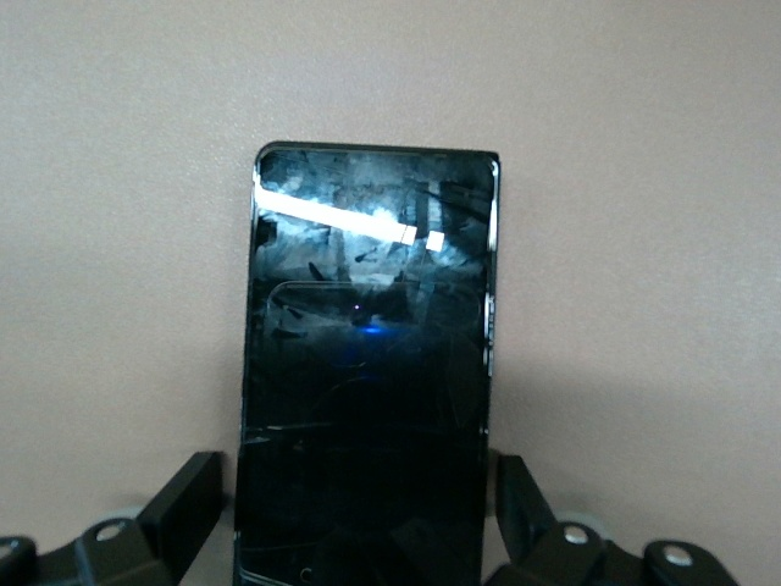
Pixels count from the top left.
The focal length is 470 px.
Which way should you move, and how far in each direction, so you point directly at the black phone at x=366, y=366, in centimetres?
Answer:
0.3 centimeters right, then 4.3 centimeters up
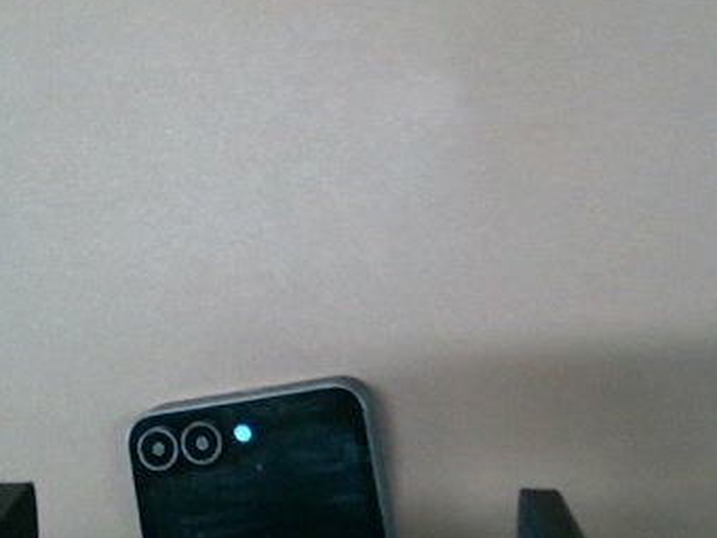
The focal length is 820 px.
Which way should you move, and how far in each direction, so you point directly at the small black square phone at x=273, y=536, in centimetres?
Answer:
0.7 centimeters left, then 4.1 centimeters down
